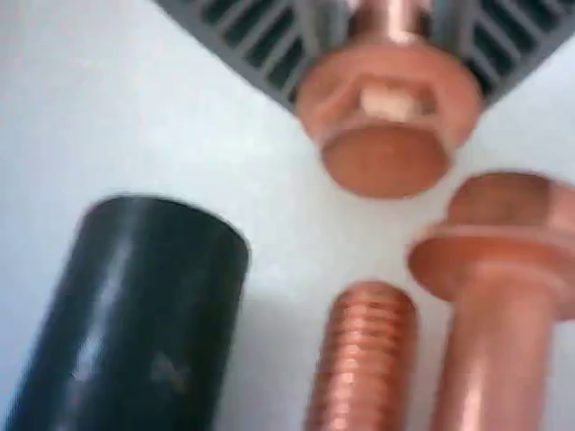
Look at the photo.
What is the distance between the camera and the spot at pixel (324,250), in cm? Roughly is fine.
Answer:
About 13 cm.
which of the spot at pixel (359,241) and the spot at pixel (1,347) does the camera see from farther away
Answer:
The spot at pixel (1,347).
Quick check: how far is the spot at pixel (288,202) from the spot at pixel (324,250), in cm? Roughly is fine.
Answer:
About 2 cm.
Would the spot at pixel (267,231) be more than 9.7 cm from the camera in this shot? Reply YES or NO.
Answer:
YES.
